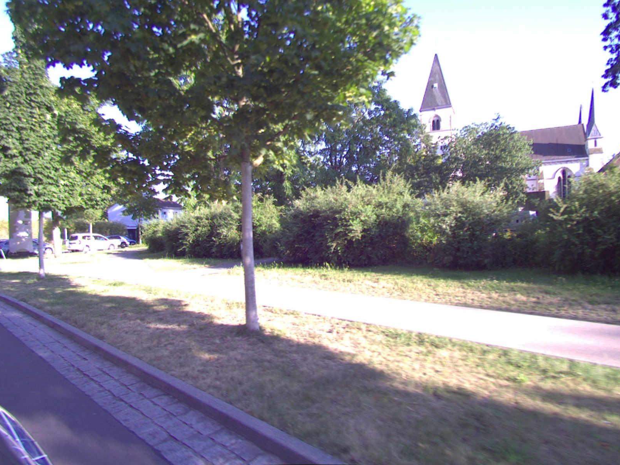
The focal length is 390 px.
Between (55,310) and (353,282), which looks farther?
(353,282)

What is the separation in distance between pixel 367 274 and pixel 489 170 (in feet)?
114

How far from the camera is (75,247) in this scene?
121ft

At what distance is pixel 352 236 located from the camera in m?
10.7

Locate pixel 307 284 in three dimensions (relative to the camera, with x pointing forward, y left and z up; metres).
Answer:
(9.97, 0.05, -1.29)

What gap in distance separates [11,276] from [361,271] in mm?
14021

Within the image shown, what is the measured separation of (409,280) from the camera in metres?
8.99

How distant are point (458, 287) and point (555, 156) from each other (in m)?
79.4

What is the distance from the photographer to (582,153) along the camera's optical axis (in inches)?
2790

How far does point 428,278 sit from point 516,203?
265 centimetres

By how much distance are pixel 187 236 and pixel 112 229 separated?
44315mm

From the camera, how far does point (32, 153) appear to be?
468 inches

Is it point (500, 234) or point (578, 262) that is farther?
point (500, 234)

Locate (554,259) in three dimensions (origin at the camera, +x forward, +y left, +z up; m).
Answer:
(8.42, -5.37, -0.57)

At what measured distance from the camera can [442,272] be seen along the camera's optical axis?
390 inches

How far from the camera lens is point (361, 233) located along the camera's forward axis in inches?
414

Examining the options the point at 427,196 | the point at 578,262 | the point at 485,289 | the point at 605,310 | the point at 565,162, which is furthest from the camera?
the point at 565,162

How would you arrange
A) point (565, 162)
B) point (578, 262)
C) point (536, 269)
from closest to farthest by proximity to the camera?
point (578, 262)
point (536, 269)
point (565, 162)

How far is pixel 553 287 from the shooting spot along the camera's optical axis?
23.7 feet

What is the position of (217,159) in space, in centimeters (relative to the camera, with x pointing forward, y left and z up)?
(536, 128, 98)

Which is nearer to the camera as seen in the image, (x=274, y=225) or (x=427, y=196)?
(x=427, y=196)

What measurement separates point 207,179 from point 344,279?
5287 mm

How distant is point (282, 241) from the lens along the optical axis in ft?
44.8
